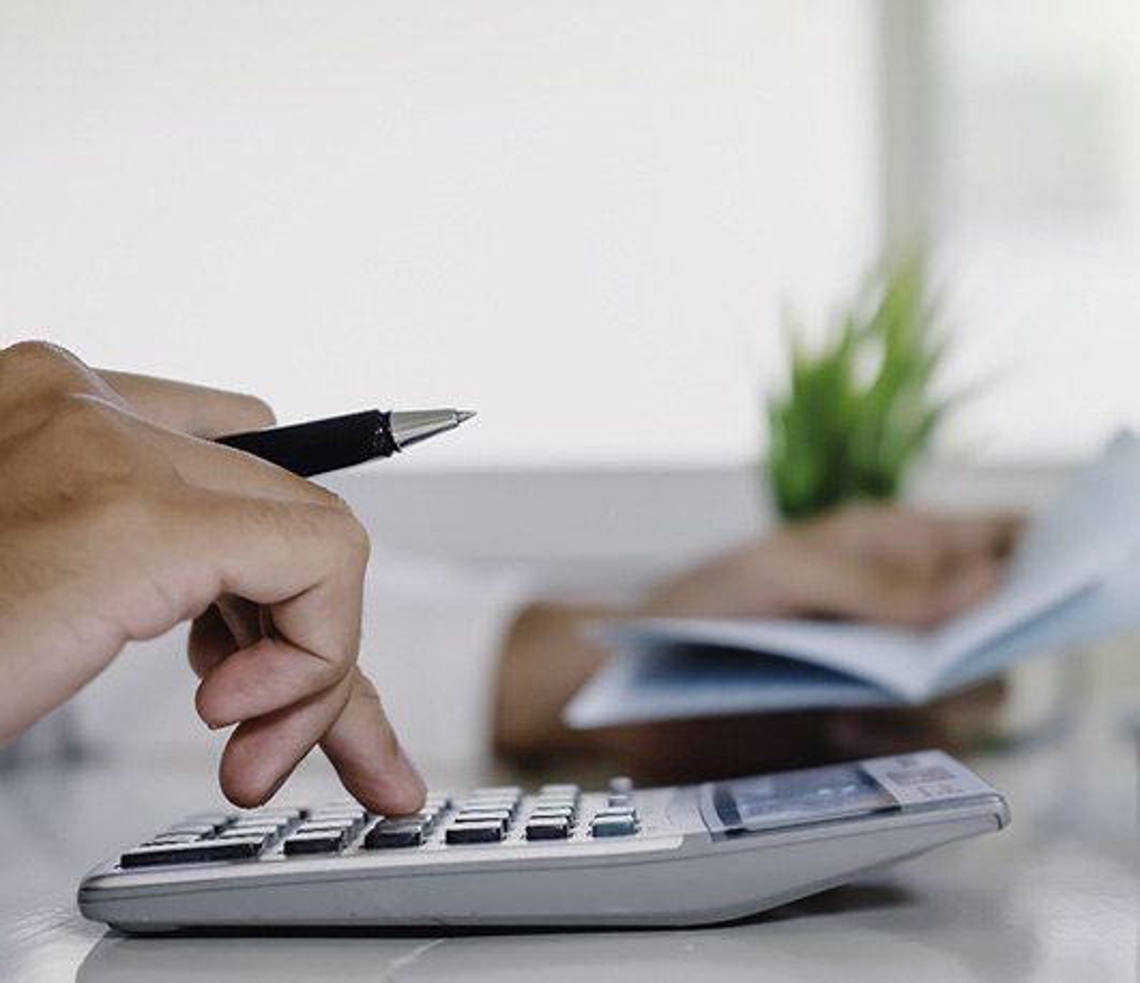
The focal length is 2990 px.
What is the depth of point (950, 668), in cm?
76.9
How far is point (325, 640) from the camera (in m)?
0.558
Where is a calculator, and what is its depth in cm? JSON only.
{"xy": [544, 855], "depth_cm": 55.8}
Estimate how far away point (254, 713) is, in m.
0.563
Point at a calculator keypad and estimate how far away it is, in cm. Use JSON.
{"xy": [396, 831], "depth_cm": 57.9}
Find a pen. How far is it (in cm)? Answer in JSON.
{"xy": [344, 438], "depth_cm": 58.3}
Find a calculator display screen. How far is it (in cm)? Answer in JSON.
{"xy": [795, 799], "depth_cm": 60.1}
